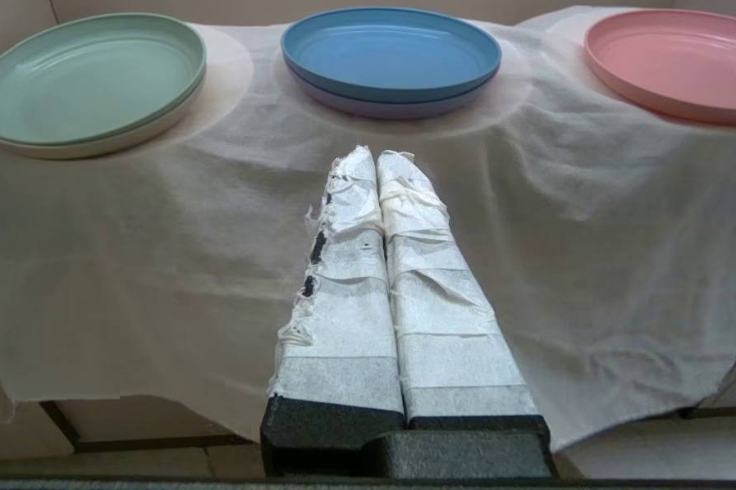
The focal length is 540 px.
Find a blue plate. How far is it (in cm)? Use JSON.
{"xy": [382, 54], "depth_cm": 50.9}
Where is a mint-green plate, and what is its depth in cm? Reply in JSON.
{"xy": [98, 74], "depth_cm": 47.9}
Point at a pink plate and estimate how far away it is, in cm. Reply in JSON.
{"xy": [707, 66], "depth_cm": 50.0}
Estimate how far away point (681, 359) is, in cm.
50.5
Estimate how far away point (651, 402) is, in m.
0.518
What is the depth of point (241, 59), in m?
0.515
